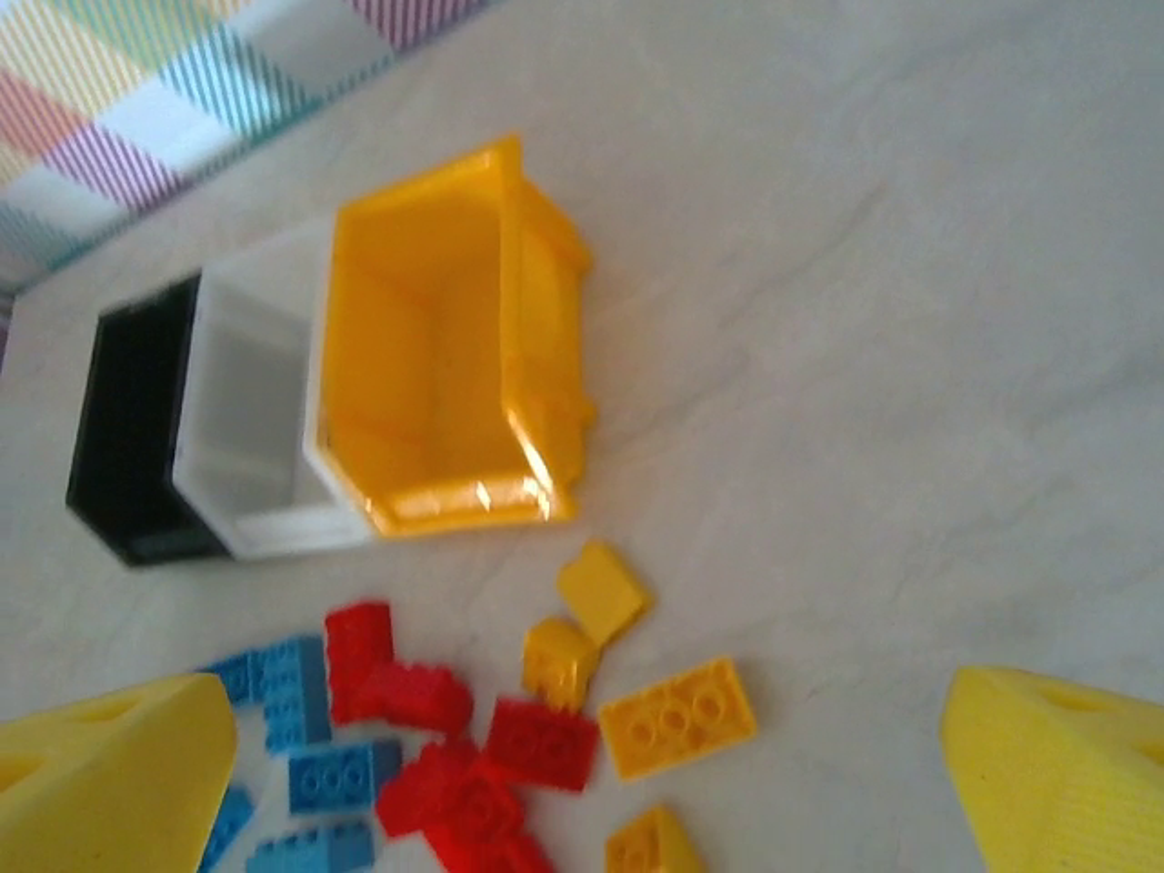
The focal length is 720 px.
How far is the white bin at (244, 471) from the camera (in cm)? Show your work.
True size ~ 18.6 cm
Opposite edges: (241, 254), (279, 553)
Size in pixels = sqrt((279 - 241)**2 + (553 - 254)**2) = 301 px
Distance from the camera = focal length * true size / size in pixels = 720 * 18.6 / 301 = 44.5 cm
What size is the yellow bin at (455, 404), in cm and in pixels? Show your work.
True size ~ 18.1 cm
Opposite edges: (448, 164), (457, 527)
Size in pixels = sqrt((457 - 448)**2 + (527 - 164)**2) = 363 px
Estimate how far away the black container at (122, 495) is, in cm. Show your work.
True size ~ 18.0 cm
Opposite edges: (125, 305), (149, 564)
Size in pixels = sqrt((149 - 125)**2 + (564 - 305)**2) = 260 px
Distance from the camera = focal length * true size / size in pixels = 720 * 18.0 / 260 = 49.8 cm
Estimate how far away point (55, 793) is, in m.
0.064
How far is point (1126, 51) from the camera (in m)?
0.287
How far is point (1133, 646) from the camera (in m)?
0.241
